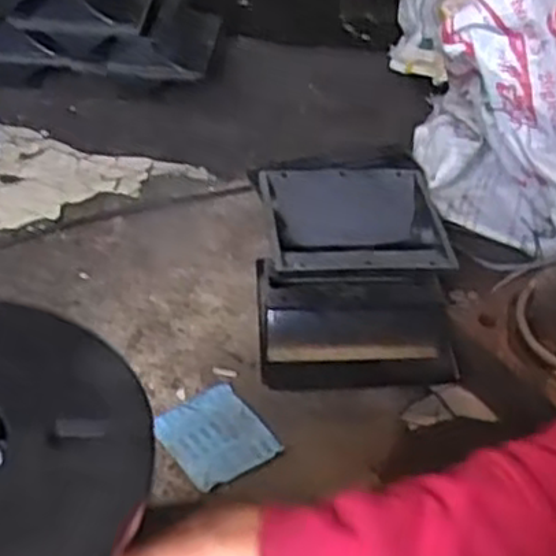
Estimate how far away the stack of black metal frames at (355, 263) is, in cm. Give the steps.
Edge pixels: (355, 165), (355, 387)
True size ≈ 29.9 cm
Size in the image = 387 − 165 = 222 px
Focal length ≈ 900 px
Distance = focal length × true size ÷ size in the image = 900 × 29.9 ÷ 222 = 121.2 cm
